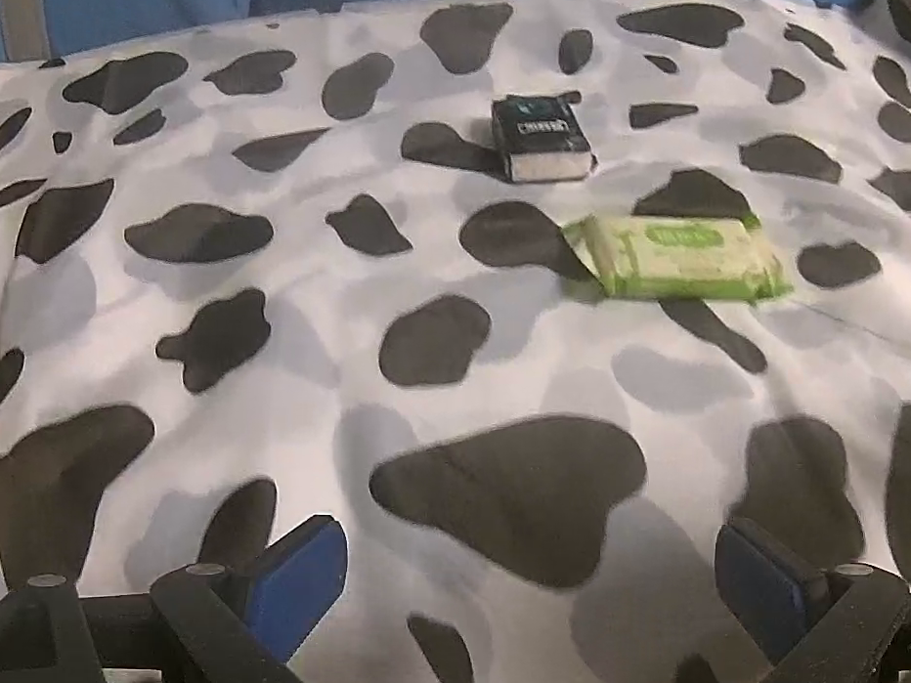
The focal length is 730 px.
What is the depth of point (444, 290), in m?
0.358
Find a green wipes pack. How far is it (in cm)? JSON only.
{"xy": [674, 271], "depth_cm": 35.2}
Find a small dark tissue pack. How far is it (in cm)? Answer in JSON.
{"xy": [540, 139], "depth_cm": 42.4}
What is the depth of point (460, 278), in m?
0.364
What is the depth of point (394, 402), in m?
0.304
